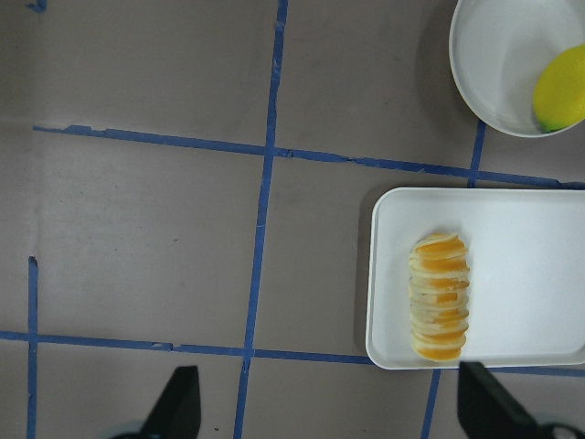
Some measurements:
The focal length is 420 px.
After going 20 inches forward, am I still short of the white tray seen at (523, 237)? nope
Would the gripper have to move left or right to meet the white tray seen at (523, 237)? right
